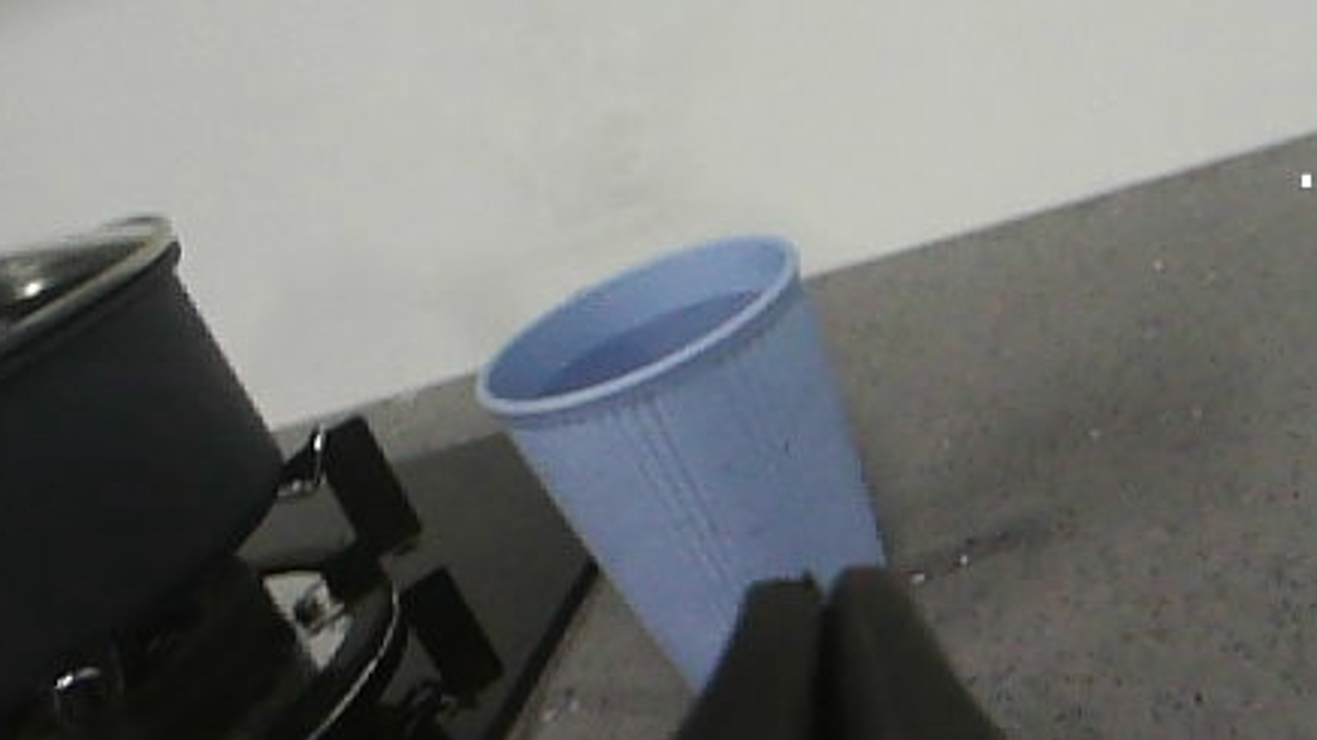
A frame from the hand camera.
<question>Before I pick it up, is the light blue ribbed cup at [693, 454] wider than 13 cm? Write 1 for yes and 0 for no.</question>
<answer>0</answer>
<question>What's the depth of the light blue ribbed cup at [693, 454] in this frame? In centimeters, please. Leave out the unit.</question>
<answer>32.0</answer>
